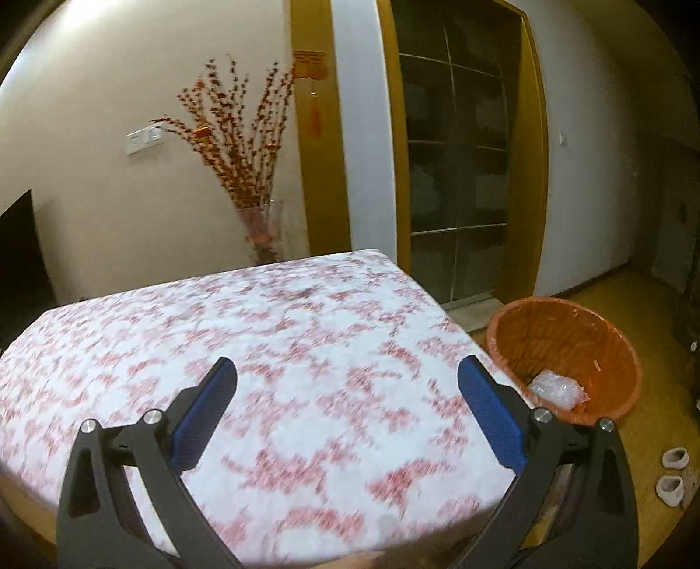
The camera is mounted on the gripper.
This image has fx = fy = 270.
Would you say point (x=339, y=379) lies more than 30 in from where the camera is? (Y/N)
N
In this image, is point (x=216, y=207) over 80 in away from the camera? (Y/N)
N
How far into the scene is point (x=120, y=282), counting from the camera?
approximately 33.8 in
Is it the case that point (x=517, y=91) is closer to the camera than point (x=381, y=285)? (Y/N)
N
